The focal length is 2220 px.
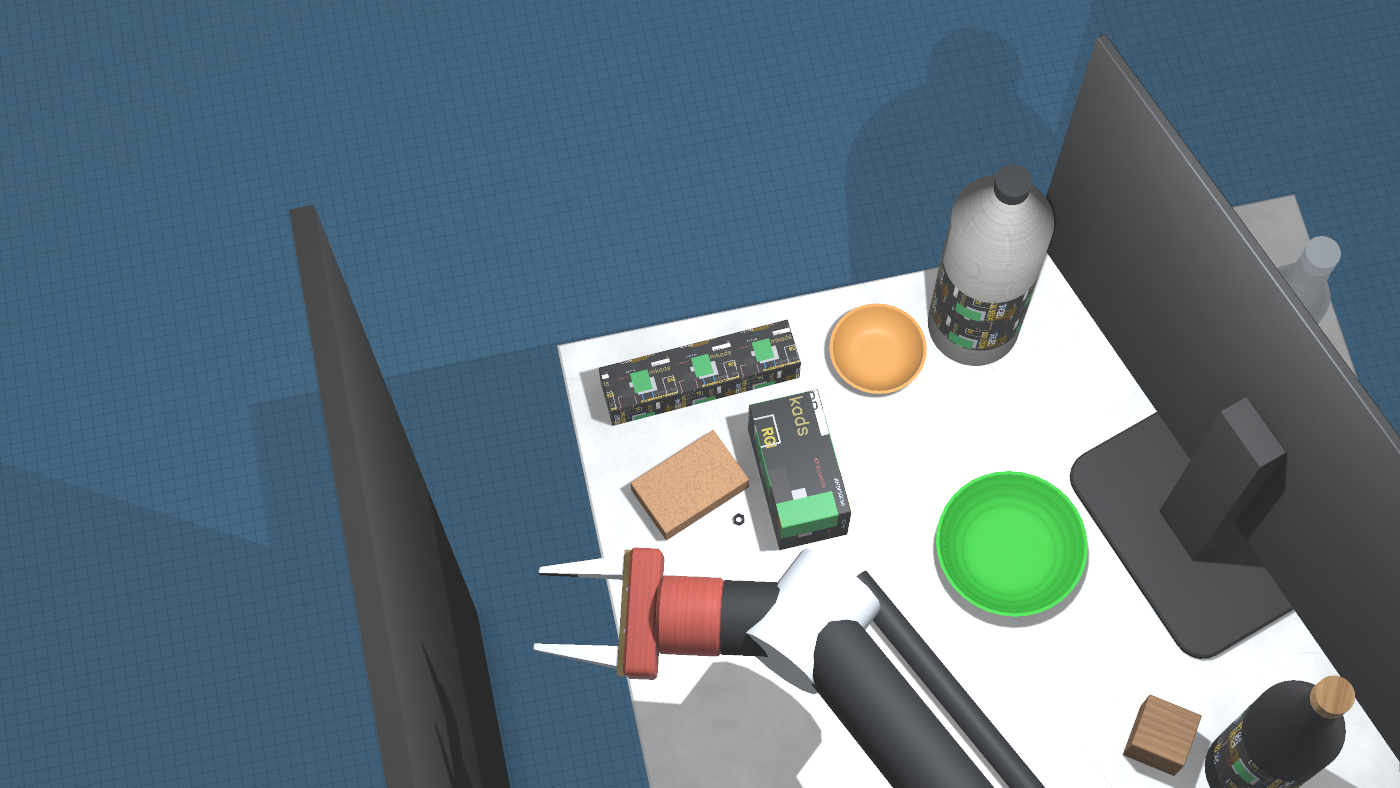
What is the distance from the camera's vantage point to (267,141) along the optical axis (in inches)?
126.10

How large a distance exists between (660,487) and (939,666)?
0.989ft

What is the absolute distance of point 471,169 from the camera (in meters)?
3.18

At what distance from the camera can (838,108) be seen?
321.3 cm

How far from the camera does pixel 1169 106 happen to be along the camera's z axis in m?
3.21

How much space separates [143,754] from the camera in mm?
2894

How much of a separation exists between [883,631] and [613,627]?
989 mm

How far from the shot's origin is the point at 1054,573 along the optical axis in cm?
203.0

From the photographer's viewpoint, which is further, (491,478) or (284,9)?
(284,9)

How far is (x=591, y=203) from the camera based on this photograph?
316.4 cm

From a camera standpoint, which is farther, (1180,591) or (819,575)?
(1180,591)

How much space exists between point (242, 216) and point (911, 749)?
1.76m

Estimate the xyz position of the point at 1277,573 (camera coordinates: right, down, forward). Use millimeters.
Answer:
(502, 156, 1933)

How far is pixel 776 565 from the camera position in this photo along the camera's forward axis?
204.4 cm

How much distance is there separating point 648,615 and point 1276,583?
569 millimetres

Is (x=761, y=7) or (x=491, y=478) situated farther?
(x=761, y=7)

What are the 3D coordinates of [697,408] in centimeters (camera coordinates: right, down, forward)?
(-0.2, 1.4, 209.8)
